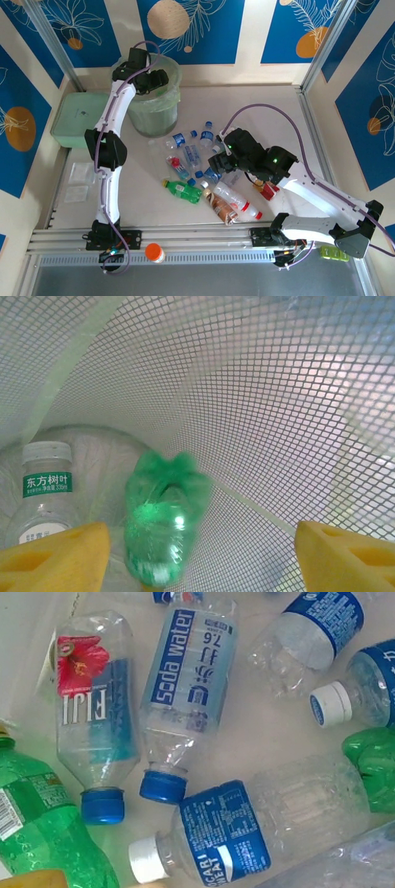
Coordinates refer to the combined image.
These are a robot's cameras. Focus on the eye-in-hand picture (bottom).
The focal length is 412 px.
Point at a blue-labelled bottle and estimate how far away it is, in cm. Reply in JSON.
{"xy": [238, 829], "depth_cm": 25.7}
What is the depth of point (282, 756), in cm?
33.0
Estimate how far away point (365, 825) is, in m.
0.269
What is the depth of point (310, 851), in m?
0.272
